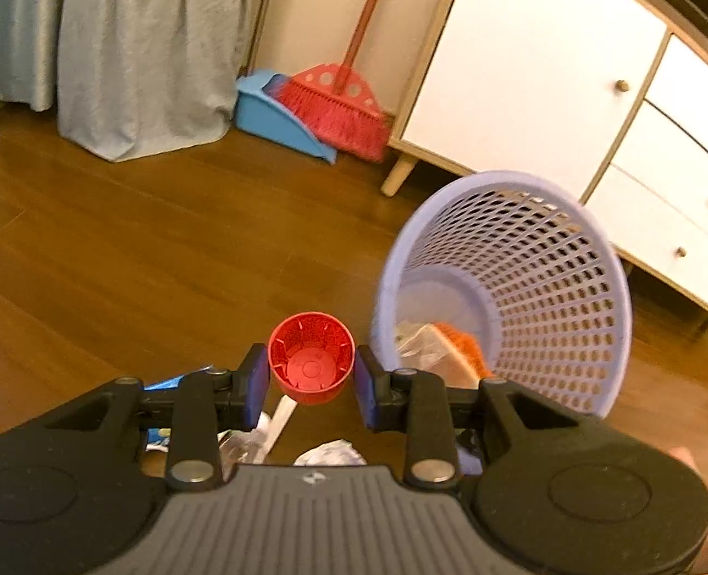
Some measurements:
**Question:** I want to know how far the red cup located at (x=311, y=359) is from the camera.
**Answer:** 16.0 cm

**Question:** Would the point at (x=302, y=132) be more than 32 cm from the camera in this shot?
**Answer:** Yes

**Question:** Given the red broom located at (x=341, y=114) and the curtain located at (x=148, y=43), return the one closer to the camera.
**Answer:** The curtain

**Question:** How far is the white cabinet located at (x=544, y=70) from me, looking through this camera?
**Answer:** 56.2 cm

